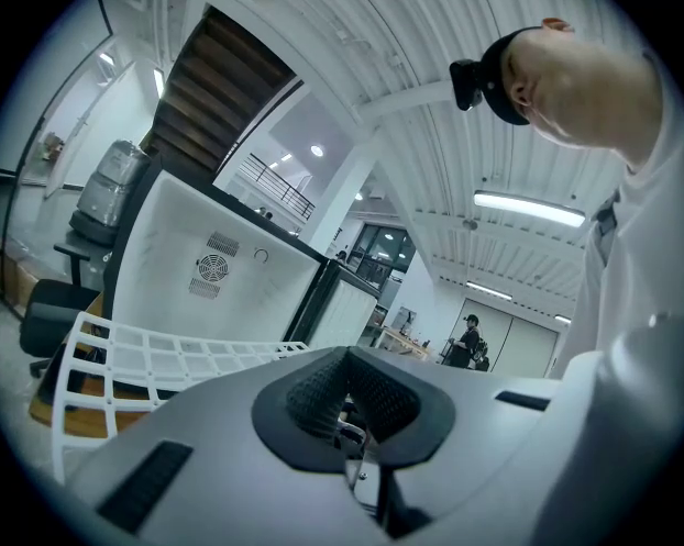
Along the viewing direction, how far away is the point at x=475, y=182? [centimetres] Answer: ~149.4 cm
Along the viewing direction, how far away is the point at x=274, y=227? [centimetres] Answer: ~31.5 cm
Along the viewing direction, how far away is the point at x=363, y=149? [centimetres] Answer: ~151.4 cm
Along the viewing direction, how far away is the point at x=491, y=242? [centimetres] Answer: ~227.7 cm
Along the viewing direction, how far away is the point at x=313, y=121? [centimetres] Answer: ~208.2 cm
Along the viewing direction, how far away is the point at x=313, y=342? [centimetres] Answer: ~42.8 cm
